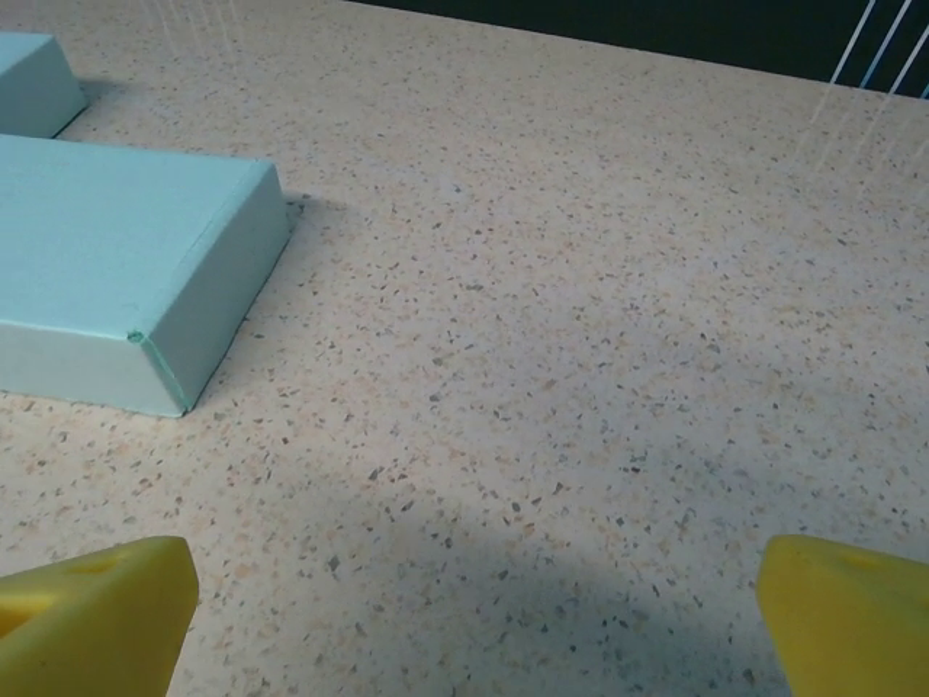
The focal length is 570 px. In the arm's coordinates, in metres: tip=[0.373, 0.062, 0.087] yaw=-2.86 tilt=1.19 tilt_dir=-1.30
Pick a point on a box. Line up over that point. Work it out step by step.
Box: pixel (140, 253)
Spot straight below the gripper: (464, 677)
Error right in the picture ≈ -0.114 m
Error up in the picture ≈ 0.123 m
Picture right, in the arm's axes = (cos(yaw), sin(yaw)) = (cos(-2.86), sin(-2.86)) = (-0.961, -0.278)
Picture up, in the arm's axes = (-sin(yaw), cos(yaw)) = (0.278, -0.961)
Move = error right · picture right + error up · picture up = -0.114 · (-0.961, -0.278) + 0.123 · (0.278, -0.961) = (0.144, -0.087) m
New position = tip + move = (0.373, 0.062) + (0.144, -0.087) = (0.517, -0.025) m
Distance to move = √(0.144² + (-0.087)²) = 0.168 m
Lined up before the move (within 0.02 m)? 0.168 ≥ 0.02, so no
